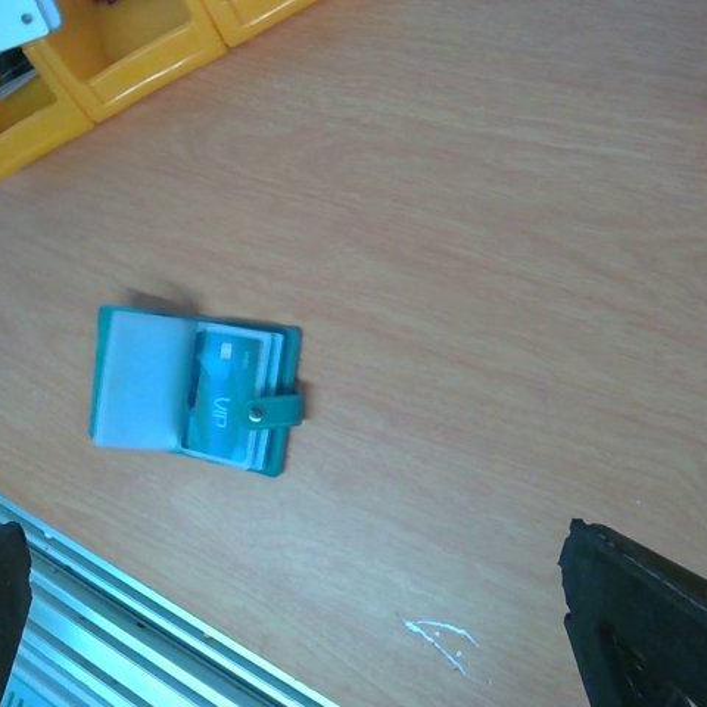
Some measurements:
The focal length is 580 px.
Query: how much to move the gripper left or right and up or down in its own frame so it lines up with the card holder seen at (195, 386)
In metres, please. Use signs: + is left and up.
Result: 0.072, -0.134
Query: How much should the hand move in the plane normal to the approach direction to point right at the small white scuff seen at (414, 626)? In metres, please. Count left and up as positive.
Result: -0.077, -0.247
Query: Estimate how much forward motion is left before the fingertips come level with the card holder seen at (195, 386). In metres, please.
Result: 0.293
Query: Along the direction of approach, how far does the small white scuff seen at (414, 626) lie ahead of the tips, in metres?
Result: 0.183
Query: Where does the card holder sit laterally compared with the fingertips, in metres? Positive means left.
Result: 0.072
